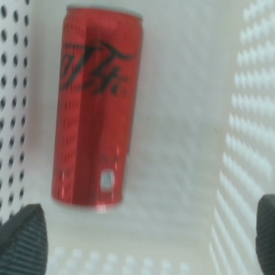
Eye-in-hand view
The forward offset of the red can at pixel (92,108) from the gripper's fingertips along the approach axis is 10.6 centimetres.
To reach the red can at pixel (92,108), the hand has to go left.
